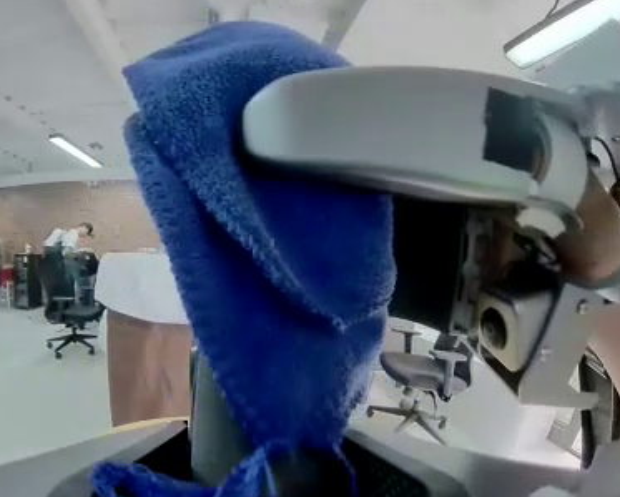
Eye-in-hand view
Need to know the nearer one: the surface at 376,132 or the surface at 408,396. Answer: The surface at 376,132.
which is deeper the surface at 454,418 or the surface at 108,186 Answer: The surface at 108,186.
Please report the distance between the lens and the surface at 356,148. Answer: 6 centimeters.
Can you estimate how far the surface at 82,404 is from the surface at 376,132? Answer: 214 centimeters.
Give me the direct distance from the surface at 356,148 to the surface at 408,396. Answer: 195 centimeters.
